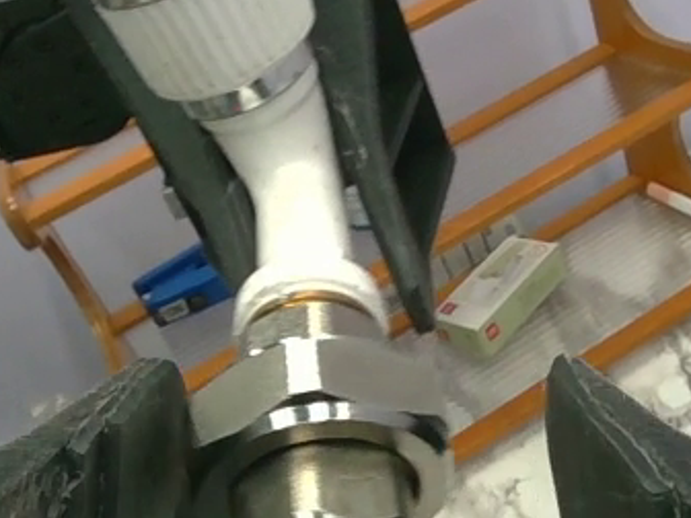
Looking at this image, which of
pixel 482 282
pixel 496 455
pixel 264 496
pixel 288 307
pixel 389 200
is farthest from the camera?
pixel 482 282

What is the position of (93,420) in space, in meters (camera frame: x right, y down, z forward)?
(-0.031, 0.020, 0.113)

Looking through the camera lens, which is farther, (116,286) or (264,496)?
(116,286)

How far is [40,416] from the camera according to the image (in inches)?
32.18

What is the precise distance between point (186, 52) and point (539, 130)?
0.677 m

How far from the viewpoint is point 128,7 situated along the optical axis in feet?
0.526

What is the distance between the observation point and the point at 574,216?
2.648ft

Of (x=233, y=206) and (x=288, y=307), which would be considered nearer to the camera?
(x=288, y=307)

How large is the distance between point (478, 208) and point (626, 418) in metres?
0.517

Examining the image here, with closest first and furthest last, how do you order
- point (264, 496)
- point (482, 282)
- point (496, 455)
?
point (264, 496)
point (496, 455)
point (482, 282)

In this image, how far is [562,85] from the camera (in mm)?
744

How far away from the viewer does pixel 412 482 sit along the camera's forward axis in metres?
0.128

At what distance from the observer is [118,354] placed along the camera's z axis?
623mm

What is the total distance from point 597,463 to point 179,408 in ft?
0.223

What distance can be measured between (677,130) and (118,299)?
19.75 inches

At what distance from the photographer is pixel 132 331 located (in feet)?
2.204

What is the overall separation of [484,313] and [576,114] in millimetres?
238

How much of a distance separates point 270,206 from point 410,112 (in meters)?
0.063

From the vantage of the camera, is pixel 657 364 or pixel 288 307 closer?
pixel 288 307

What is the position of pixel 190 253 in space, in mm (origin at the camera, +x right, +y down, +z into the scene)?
(-112, -4, 656)

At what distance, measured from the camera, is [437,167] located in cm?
24.0

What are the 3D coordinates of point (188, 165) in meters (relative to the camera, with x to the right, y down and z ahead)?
(-0.034, -0.020, 0.196)

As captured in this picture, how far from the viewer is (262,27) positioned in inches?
6.48
